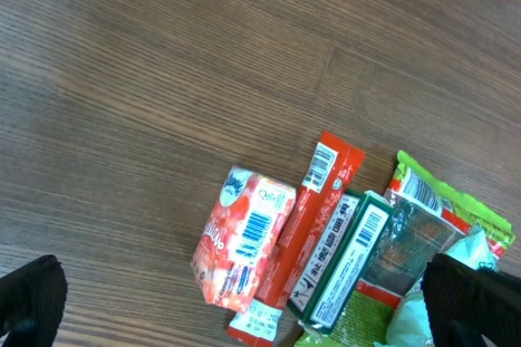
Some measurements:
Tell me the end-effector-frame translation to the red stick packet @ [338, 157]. right: 65 millimetres, down: 46 millimetres and forward: 154 millimetres
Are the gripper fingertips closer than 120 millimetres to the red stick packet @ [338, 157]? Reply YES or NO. NO
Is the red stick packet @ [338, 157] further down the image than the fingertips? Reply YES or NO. NO
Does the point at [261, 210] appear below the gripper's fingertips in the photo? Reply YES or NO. NO
